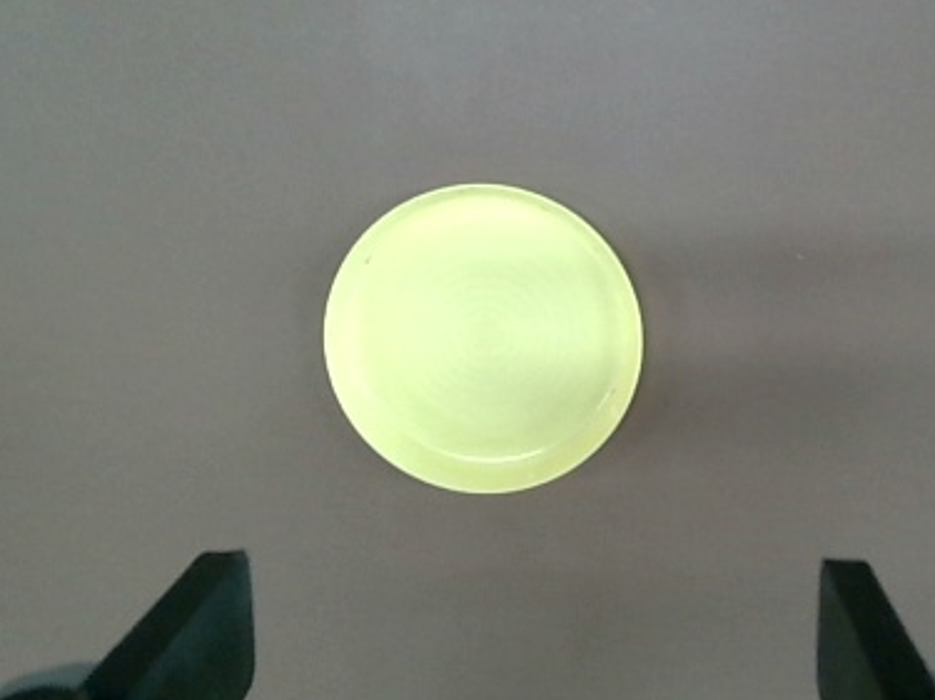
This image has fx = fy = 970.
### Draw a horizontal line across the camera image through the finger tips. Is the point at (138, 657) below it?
Yes.

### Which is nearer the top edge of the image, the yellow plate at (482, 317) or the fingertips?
The yellow plate at (482, 317) is nearer the top of the image than the fingertips.

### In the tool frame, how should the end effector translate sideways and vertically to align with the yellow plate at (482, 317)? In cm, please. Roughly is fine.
You'd move 6 centimeters to the left and 4 centimeters down.

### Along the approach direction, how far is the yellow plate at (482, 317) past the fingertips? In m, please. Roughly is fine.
Approx. 0.41 meters.

